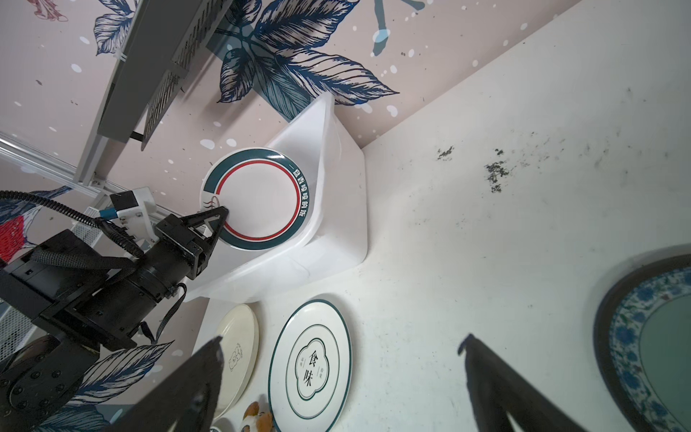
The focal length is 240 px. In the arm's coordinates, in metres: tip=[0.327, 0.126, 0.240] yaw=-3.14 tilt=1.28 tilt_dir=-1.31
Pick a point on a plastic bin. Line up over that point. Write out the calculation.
Plastic bin: pixel (327, 248)
Where the gripper would land: (502, 398)
Gap right in the image ≈ -0.140 m
Gap up in the image ≈ 0.167 m
Image right, in the arm's axes = (cos(yaw), sin(yaw)) = (cos(-3.14), sin(-3.14)) = (-1.000, -0.002)
Image up, in the arm's axes = (-sin(yaw), cos(yaw)) = (0.002, -1.000)
Move = gap right × image right + gap up × image up = -0.140 × (-1.000, -0.002) + 0.167 × (0.002, -1.000) = (0.140, -0.167) m
New position = tip + move = (0.327, 0.126) + (0.140, -0.167) = (0.467, -0.041) m
Length of the move = √(0.140² + (-0.167)²) = 0.218 m
Lined up before the move (within 0.02 m)? 0.218 ≥ 0.02, so no
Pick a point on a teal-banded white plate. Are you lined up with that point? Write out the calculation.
Teal-banded white plate: pixel (310, 368)
Where the gripper would land: (502, 398)
Gap right in the image ≈ -0.256 m
Gap up in the image ≈ 0.053 m
Image right, in the arm's axes = (cos(yaw), sin(yaw)) = (cos(-3.14), sin(-3.14)) = (-1.000, -0.002)
Image up, in the arm's axes = (-sin(yaw), cos(yaw)) = (0.002, -1.000)
Move = gap right × image right + gap up × image up = -0.256 × (-1.000, -0.002) + 0.053 × (0.002, -1.000) = (0.256, -0.052) m
New position = tip + move = (0.327, 0.126) + (0.256, -0.052) = (0.583, 0.074) m
Length of the move = √(0.256² + (-0.052)²) = 0.261 m
Lined up (within 0.02 m)? 0.261 ≥ 0.02, so no
